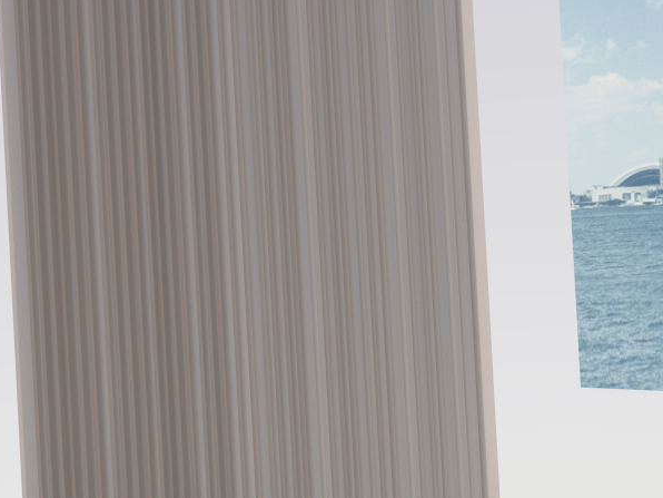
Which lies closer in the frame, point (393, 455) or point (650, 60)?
point (393, 455)

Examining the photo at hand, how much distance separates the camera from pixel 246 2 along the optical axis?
2.33 m

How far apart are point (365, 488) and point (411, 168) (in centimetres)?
76

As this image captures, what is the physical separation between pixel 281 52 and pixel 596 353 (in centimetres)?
3170

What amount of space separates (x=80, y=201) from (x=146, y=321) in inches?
12.9

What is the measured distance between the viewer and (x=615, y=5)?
103ft

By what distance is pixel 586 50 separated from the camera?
105ft

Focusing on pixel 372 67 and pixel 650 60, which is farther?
pixel 650 60

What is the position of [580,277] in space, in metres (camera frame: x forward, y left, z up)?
(32.69, -8.35, -0.98)

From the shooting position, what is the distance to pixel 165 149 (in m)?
2.36

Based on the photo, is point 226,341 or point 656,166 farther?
point 656,166

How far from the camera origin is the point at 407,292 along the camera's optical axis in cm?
233

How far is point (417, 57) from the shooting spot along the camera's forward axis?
7.59 ft

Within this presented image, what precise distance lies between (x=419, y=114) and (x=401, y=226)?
0.88 feet

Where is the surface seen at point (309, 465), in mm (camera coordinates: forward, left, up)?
(2352, 49, -506)

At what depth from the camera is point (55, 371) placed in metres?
2.42

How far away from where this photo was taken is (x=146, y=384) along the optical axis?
2.38 meters

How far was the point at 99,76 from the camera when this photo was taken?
2379 mm

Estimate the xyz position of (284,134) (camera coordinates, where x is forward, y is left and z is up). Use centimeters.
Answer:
(235, 11, 27)

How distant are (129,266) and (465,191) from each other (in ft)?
2.67

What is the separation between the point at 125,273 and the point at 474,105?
916mm
